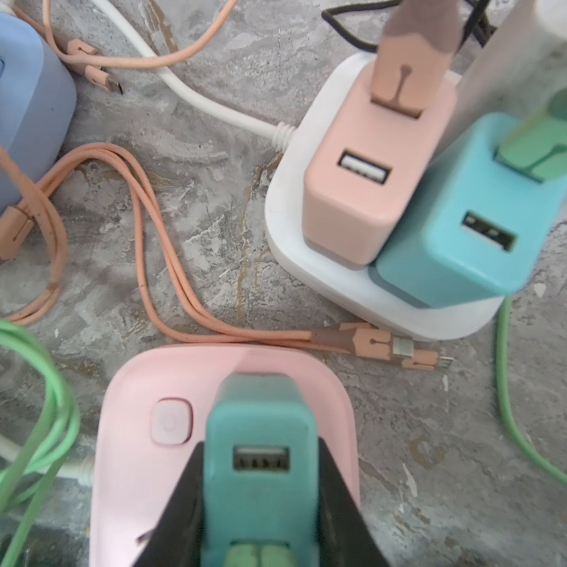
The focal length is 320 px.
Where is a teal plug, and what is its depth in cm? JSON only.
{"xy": [260, 422], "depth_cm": 6.9}
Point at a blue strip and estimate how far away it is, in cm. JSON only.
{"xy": [34, 98], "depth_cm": 14.5}
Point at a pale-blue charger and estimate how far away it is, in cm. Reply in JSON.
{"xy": [465, 221], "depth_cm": 7.7}
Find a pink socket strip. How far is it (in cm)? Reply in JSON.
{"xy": [132, 471], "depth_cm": 11.6}
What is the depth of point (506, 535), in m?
0.130
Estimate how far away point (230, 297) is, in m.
0.153
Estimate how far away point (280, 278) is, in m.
0.152
